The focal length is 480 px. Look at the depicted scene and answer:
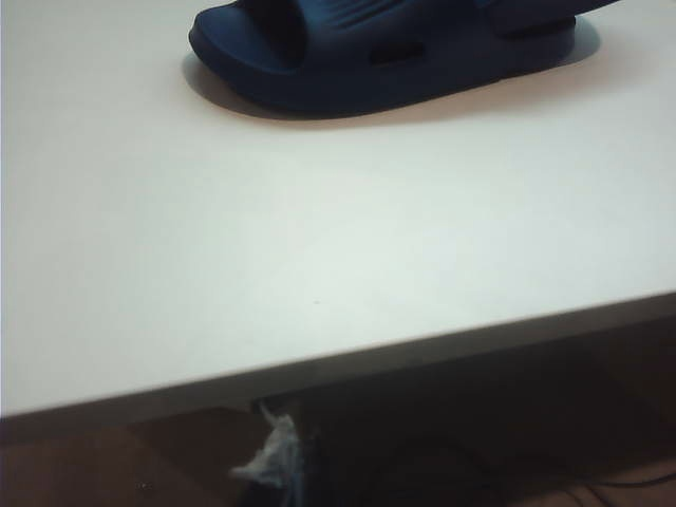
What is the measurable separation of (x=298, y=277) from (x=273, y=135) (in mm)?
103

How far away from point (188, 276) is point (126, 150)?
0.313ft

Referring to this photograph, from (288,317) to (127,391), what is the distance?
2.49 inches

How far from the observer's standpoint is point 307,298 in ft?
0.658

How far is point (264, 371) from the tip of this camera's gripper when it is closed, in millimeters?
88

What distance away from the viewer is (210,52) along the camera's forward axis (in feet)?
0.924

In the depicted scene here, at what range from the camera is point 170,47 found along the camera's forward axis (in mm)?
327

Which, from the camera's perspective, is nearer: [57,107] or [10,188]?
[10,188]

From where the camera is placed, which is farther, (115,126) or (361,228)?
(115,126)

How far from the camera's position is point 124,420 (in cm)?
17.4

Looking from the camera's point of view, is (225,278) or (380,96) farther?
(380,96)

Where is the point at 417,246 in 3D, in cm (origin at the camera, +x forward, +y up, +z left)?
(22.5, 0.4, -3.3)

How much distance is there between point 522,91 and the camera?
1.066ft

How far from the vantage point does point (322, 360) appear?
18.4cm

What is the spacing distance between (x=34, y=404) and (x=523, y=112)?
0.298 m

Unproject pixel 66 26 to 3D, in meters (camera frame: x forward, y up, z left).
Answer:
(0.335, 0.159, 0.196)

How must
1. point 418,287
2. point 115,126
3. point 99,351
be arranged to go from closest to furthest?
point 99,351
point 418,287
point 115,126

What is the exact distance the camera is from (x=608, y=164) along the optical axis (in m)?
0.279

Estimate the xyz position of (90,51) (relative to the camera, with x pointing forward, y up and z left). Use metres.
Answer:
(0.316, 0.134, 0.168)

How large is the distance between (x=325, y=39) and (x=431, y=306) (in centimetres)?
16.1

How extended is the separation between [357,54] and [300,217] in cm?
11.0

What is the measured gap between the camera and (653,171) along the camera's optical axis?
0.910ft

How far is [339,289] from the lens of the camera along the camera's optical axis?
0.205 meters

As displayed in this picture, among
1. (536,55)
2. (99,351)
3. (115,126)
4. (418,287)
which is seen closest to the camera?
(99,351)

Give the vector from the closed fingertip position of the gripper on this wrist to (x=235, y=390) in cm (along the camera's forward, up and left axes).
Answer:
(8.5, -1.3, 3.3)

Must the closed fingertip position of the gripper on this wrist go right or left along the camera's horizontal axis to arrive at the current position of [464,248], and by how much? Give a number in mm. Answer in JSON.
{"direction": "right", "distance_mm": 64}
